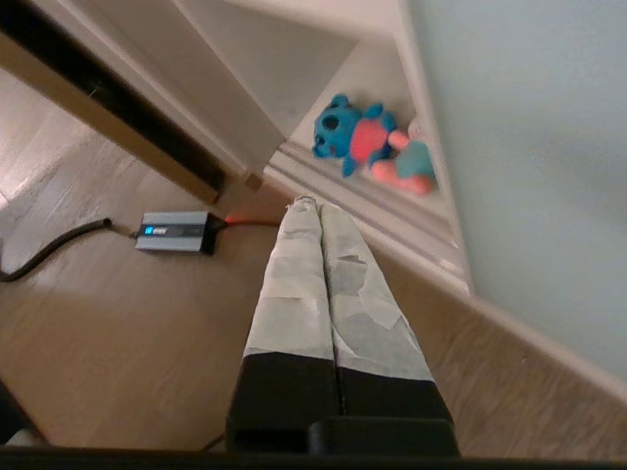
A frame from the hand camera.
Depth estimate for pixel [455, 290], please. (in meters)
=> 0.772 m
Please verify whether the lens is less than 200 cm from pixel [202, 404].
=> yep
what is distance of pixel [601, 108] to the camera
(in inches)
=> 8.2 in
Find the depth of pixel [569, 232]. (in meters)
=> 0.331 m
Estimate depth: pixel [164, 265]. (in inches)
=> 42.9 in
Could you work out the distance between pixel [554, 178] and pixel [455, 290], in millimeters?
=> 517 mm
